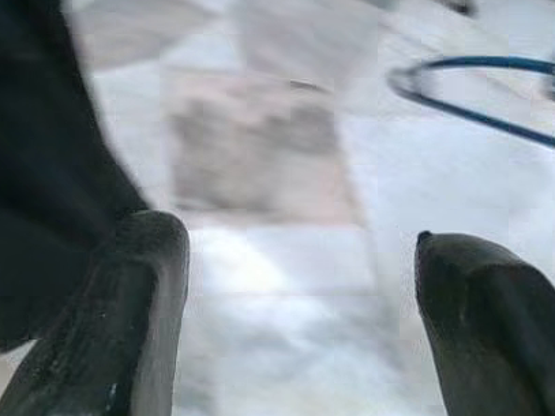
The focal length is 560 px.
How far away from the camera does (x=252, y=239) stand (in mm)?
921

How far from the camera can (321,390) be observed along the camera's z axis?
81.2 cm

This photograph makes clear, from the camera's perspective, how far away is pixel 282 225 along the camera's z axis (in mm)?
928

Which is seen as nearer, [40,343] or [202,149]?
[40,343]

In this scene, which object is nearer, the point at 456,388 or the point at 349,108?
the point at 456,388

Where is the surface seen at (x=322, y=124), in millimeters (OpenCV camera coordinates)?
(82, -153, 1010)

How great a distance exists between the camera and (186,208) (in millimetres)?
956

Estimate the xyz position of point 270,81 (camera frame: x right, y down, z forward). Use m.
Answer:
(-0.014, -0.247, 1.067)

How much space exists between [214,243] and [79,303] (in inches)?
34.00

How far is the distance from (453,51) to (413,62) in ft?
0.260

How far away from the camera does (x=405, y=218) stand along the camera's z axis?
0.916 m

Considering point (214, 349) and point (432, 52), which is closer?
point (214, 349)

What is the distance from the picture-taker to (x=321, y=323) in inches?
33.63

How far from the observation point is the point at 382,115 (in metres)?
1.008

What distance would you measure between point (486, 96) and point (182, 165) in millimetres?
565

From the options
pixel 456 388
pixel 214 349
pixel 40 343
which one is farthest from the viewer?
pixel 214 349

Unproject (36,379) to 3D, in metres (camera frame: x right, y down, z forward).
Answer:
(-0.025, 0.018, 0.058)

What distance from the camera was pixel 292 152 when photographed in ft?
3.247

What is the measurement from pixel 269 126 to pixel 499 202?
0.416 meters

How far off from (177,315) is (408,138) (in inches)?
36.97

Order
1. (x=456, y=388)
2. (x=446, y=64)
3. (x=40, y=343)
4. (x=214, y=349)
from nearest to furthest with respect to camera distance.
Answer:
(x=40, y=343), (x=456, y=388), (x=214, y=349), (x=446, y=64)

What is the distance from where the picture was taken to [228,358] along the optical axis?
0.842m

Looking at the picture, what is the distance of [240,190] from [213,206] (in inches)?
2.19
